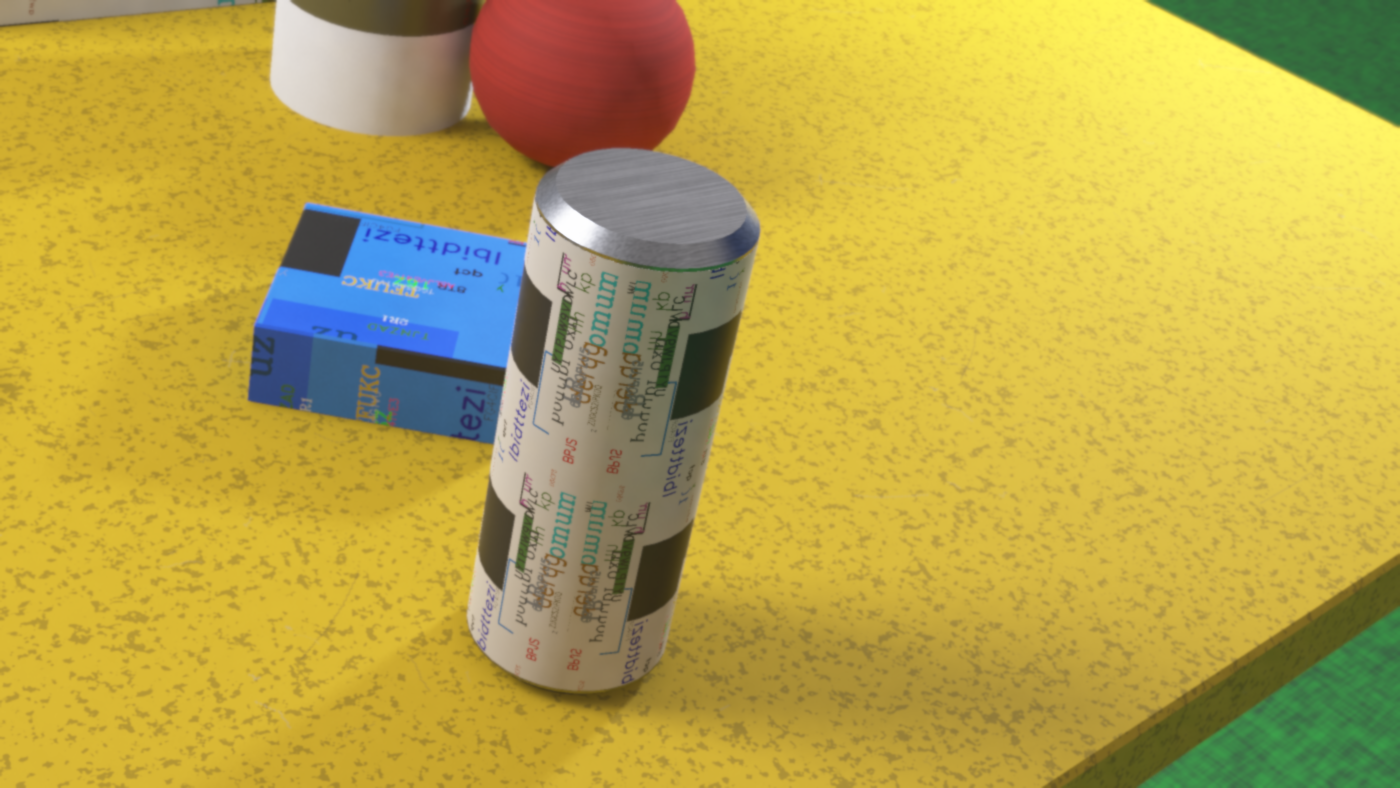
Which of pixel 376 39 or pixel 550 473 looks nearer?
pixel 550 473

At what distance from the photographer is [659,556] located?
20.69 inches

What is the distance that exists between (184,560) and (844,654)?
17.8cm

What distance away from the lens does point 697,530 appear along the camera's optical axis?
0.616 meters

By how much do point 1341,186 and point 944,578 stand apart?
0.382m

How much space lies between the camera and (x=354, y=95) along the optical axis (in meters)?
0.775

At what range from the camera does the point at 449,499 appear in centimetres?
60.6

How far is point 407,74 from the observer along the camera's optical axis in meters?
0.774

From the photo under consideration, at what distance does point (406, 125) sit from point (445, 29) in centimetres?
3.9

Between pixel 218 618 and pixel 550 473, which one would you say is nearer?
pixel 550 473

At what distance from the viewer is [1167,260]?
0.819 metres

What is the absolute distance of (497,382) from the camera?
62.0 cm

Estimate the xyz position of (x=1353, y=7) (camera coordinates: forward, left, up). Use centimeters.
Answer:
(351.8, -107.9, 63.8)

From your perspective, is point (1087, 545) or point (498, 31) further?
point (498, 31)

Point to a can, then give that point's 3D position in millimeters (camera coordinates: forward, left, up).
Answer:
(608, 415), at (495, 21, -5)

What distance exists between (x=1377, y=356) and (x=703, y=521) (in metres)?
0.303

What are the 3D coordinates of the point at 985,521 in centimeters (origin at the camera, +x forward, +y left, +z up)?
(64.7, -8.7, -3.9)

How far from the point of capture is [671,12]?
29.94 inches
